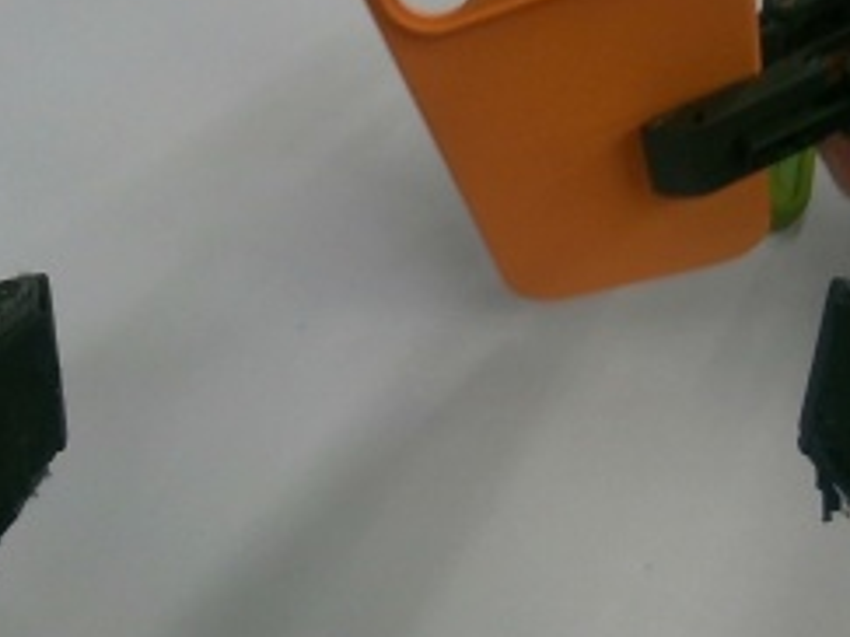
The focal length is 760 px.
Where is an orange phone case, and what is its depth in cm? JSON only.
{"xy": [589, 26], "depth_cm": 16.3}
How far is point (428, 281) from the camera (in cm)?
27.1
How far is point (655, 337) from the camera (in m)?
0.268
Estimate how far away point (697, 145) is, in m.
0.171
